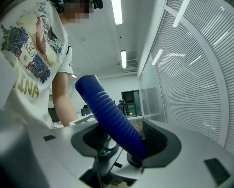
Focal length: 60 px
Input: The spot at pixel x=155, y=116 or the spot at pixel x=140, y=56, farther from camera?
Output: spot at pixel x=140, y=56
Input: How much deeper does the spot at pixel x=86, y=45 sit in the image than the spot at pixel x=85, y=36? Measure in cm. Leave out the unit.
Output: 41
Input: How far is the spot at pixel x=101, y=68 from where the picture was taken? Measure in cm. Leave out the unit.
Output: 417
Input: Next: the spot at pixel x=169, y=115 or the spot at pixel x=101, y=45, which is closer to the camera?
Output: spot at pixel x=169, y=115
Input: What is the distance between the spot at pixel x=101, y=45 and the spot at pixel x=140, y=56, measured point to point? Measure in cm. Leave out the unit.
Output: 190
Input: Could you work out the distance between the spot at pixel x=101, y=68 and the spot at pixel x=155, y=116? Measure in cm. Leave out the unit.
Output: 409
